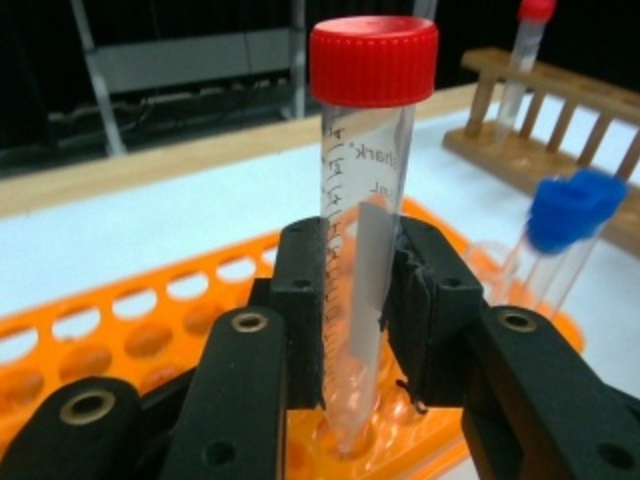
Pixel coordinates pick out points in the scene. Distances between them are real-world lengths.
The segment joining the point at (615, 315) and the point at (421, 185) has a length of 16.2 cm.
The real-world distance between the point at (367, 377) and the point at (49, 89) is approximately 210.7 cm.
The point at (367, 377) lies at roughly 9.4 cm from the camera.
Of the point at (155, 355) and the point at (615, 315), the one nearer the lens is the point at (155, 355).
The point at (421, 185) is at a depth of 35.4 cm.
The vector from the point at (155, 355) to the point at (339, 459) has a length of 7.7 cm.
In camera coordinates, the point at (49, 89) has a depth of 175.7 cm.
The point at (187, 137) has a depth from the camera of 175.9 cm.
